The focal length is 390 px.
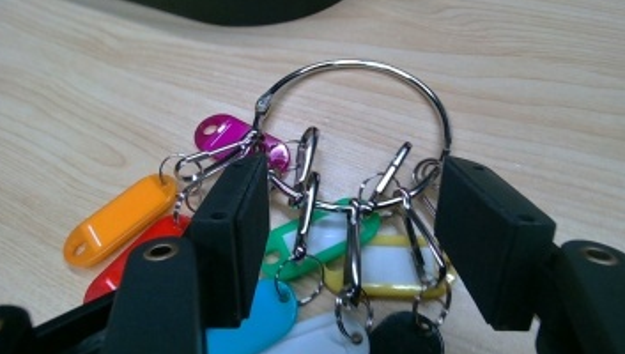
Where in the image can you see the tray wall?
(239,0)

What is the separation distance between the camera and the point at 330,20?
0.213 meters

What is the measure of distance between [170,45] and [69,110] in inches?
2.40

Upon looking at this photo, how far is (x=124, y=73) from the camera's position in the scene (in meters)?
0.201

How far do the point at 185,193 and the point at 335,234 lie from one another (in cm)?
6.2

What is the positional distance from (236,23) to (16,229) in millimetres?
143

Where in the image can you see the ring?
(354,64)

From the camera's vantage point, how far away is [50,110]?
7.49 inches

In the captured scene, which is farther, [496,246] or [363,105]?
[363,105]

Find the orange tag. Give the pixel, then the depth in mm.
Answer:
(114,220), 148 mm

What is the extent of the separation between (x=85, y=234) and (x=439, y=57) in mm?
177

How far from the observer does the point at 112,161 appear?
0.171 meters

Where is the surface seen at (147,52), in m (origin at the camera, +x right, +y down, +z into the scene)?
(-0.089, -0.068, 0.208)

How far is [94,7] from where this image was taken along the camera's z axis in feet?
0.764

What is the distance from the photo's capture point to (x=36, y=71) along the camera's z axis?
8.10 inches

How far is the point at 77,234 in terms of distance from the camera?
14.8 cm

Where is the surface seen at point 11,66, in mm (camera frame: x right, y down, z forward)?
(-162, -60, 209)

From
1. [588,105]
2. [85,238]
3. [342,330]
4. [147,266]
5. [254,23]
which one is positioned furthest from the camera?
[254,23]

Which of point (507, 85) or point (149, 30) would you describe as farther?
point (149, 30)

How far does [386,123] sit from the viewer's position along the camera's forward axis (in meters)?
0.172
